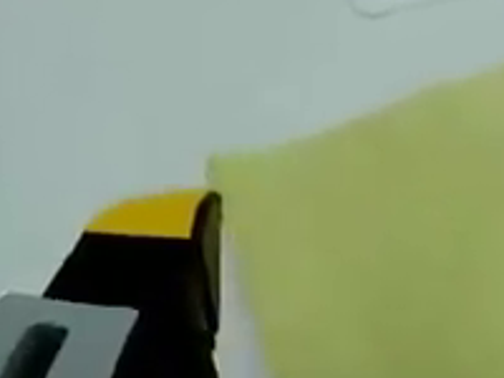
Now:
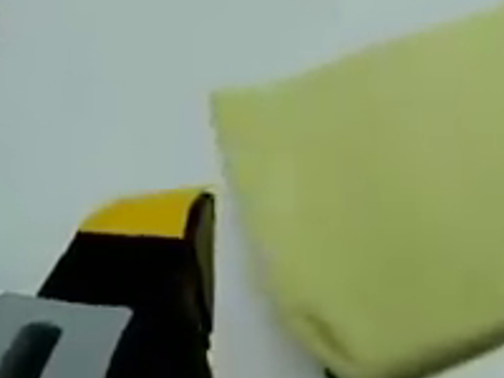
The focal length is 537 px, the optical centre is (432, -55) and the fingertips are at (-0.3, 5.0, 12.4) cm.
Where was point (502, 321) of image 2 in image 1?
out of view
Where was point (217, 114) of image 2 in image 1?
[217, 178]
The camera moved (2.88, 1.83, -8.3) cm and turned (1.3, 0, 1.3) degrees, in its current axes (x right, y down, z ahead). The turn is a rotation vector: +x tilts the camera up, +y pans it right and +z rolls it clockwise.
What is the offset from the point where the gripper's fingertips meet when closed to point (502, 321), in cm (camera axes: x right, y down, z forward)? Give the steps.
Same point in image 1: out of view, so can't triangulate
Estimated depth ≈ 18.2 cm
Right of the camera ≈ 2.9 cm
Down from the camera ≈ 15.7 cm
From the fingertips = (right, down, depth) - fingertips = (2.9, 15.7, 18.2) - (-0.3, 5.0, 12.4) = (3.2, 10.7, 5.8) cm
Between the fingers? no
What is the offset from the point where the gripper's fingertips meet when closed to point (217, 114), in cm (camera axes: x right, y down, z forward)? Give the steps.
Same point in image 1: (217, 178)
Lens distortion: too large to triangulate
Estimated depth ≈ 31.0 cm
Right of the camera ≈ -13.6 cm
Down from the camera ≈ 10.8 cm
From the fingertips = (right, down, depth) - fingertips = (-13.6, 10.8, 31.0) - (-0.3, 5.0, 12.4) = (-13.3, 5.8, 18.6) cm
Between the fingers? no
